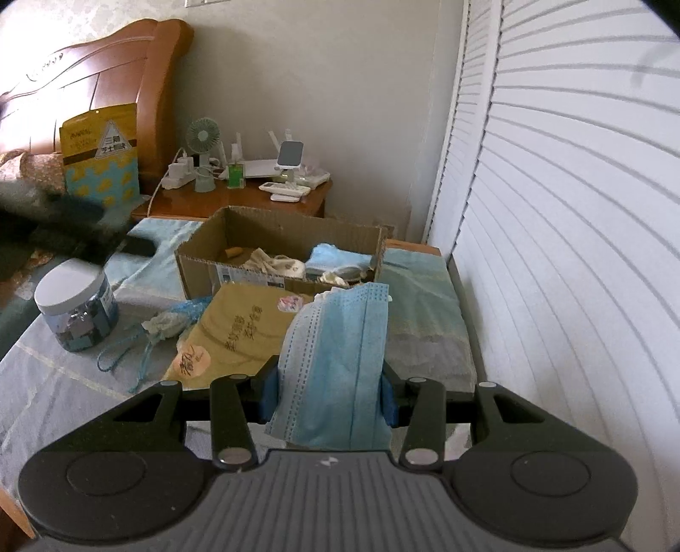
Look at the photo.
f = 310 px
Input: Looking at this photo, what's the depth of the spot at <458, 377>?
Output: 0.285 m
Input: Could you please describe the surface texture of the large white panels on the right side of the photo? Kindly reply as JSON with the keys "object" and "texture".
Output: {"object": "white panels on the right", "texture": "horizontal louvred slats"}
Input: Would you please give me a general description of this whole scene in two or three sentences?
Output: A black gripper holds a light blue disposable face mask in what looks like a bedroom. Behind it, a cloth-covered surface holds an open cardboard box, a yellowish-brown packet and a clear jar with a white lid. Farther back are a carved wooden headboard and a wooden stand with a small green fan and other items, while white slatted panels run along the right side.
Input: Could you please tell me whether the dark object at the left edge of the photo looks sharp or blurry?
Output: The dark object at the left edge looks blurry.
